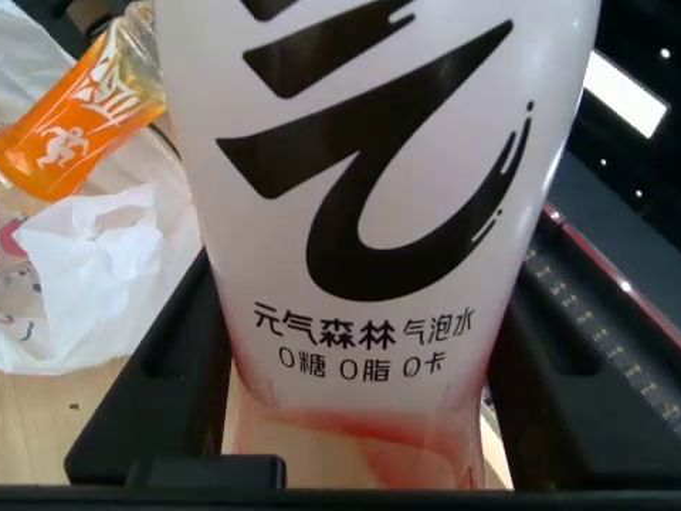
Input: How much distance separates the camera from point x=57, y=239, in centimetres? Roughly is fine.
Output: 26cm
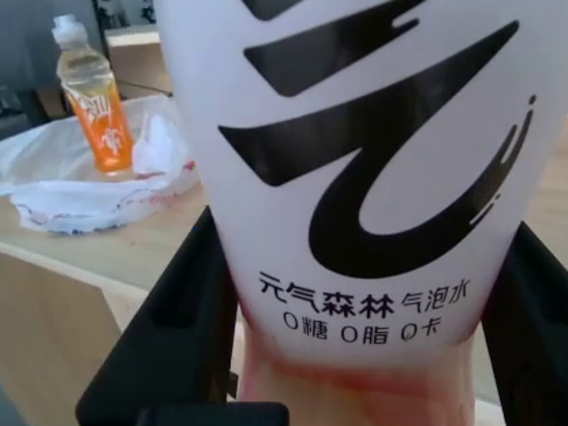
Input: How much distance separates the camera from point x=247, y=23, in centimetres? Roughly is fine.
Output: 6cm
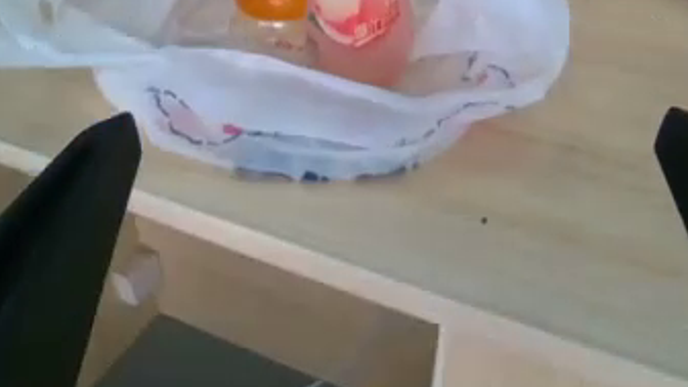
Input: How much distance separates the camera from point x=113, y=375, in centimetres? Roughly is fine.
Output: 141cm
